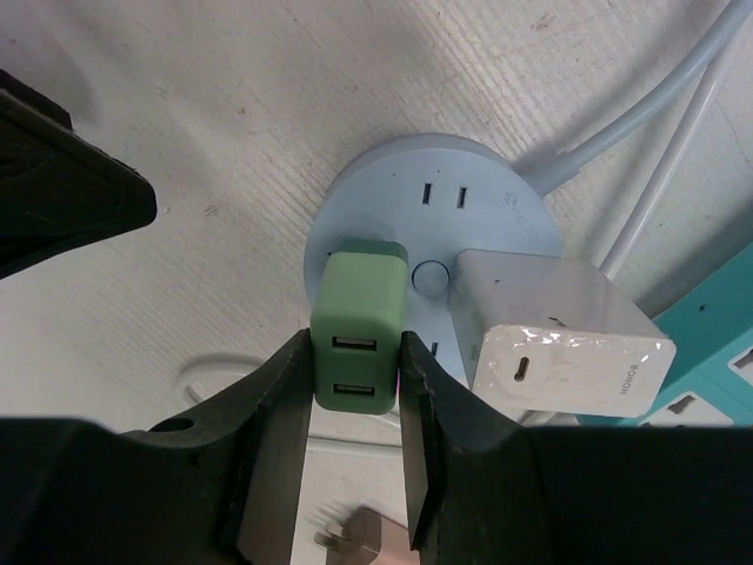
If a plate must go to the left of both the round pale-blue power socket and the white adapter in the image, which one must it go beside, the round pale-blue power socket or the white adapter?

The round pale-blue power socket.

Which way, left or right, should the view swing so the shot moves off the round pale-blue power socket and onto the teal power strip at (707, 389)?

Right.

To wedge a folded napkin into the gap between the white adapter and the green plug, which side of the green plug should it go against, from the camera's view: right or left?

Right.

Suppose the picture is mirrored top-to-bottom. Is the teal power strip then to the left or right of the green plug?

Right.

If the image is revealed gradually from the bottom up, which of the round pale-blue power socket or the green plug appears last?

The round pale-blue power socket.

